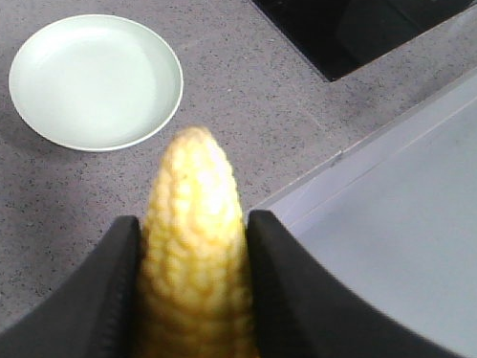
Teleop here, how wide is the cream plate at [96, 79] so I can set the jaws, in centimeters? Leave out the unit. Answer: 19.4
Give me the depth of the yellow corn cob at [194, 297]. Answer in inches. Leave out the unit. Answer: 4.0
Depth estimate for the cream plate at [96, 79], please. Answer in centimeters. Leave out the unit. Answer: 56.8
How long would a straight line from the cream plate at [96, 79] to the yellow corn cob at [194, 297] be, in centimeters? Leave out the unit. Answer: 48.9
